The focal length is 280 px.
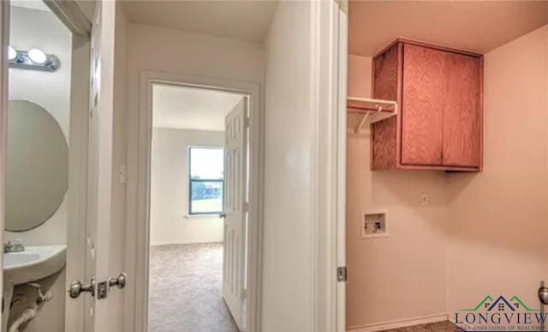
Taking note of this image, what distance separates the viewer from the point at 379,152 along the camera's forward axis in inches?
89.4

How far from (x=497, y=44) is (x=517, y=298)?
1843 millimetres

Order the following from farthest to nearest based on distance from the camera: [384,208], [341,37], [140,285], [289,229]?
1. [384,208]
2. [140,285]
3. [289,229]
4. [341,37]

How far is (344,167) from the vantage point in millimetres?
1222

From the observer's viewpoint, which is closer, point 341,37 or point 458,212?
point 341,37

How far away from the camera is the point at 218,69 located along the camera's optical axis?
212 centimetres

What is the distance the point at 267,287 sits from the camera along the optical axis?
6.51 feet

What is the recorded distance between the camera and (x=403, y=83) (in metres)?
2.08

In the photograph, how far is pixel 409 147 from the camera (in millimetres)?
2070

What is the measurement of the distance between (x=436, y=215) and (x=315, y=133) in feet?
6.28

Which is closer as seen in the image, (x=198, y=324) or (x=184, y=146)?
(x=198, y=324)

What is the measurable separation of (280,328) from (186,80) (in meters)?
1.73

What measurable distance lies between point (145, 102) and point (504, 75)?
8.61 feet

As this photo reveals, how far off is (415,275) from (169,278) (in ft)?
9.56

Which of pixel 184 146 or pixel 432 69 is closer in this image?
pixel 432 69

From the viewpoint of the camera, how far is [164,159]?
18.0ft

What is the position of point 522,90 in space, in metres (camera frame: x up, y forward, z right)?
(0.53, 2.00, 1.75)

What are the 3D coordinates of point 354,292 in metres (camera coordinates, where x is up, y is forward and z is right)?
(-1.02, 2.30, 0.66)

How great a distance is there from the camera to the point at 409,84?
208cm

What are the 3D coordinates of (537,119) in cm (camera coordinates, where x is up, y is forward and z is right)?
(31, 191, 178)

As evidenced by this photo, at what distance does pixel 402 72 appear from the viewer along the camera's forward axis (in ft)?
6.86

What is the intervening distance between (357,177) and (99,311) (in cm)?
194

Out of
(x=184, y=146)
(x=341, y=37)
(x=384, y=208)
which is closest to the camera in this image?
(x=341, y=37)
